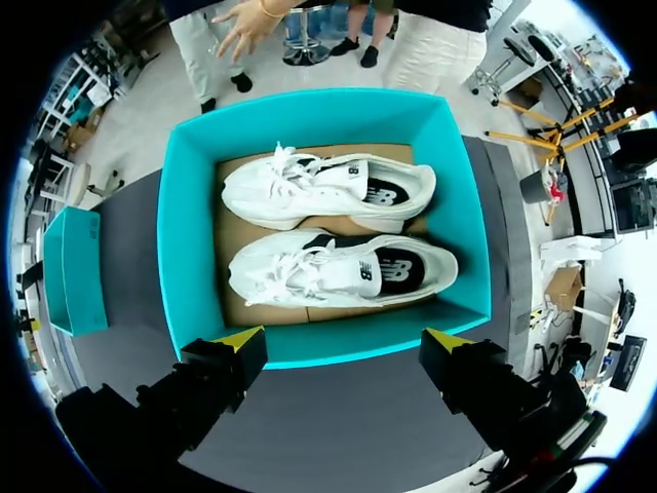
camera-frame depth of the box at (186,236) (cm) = 23
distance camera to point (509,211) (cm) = 38
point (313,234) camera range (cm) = 28
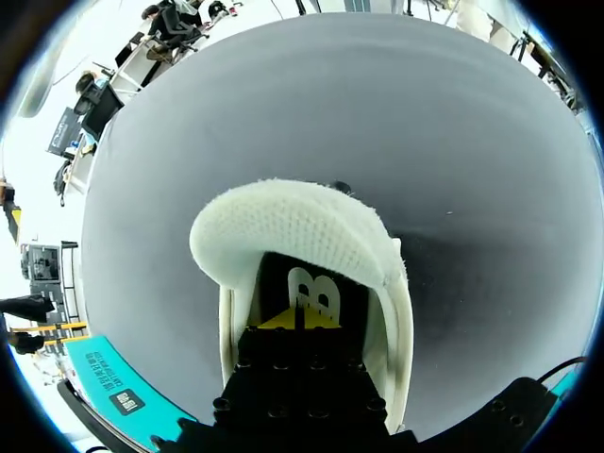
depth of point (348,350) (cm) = 7
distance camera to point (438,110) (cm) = 13
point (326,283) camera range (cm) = 10
